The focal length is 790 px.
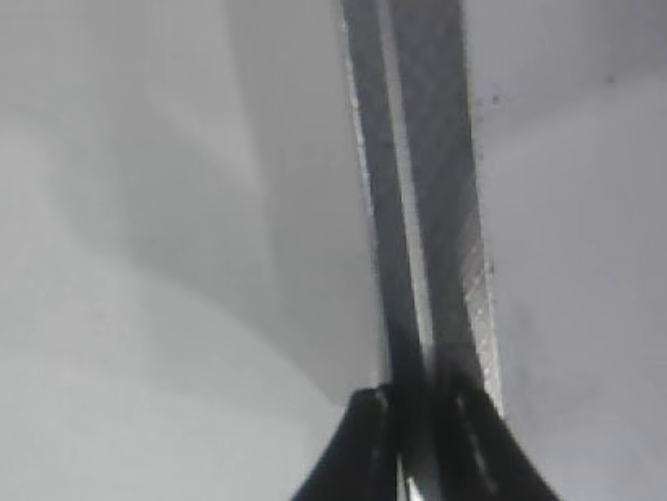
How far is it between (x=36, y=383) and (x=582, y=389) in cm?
8.4

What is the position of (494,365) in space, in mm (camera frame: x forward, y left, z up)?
(120, -24, -18)

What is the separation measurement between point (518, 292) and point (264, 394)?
1.68 inches

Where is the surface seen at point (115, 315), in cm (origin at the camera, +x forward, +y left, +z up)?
(12.3, 3.2, -1.0)

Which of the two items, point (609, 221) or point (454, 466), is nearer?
point (454, 466)

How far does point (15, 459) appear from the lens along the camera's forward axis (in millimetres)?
130

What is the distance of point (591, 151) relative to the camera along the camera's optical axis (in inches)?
4.39

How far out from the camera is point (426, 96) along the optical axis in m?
0.106

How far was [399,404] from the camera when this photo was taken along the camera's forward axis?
118mm

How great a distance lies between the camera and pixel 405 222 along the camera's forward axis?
4.38 inches

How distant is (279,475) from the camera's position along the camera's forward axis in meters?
0.131

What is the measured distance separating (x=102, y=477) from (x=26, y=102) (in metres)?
0.059

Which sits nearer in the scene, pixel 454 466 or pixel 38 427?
pixel 454 466

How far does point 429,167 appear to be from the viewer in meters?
0.109

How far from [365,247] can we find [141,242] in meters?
0.033

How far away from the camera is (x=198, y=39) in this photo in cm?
11.2

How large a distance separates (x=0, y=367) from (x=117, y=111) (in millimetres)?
43

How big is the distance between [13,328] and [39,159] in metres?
0.026

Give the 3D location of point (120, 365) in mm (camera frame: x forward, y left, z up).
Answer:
(126, 32, -17)

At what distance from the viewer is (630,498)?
12.9 cm

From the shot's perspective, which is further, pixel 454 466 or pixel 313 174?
pixel 313 174
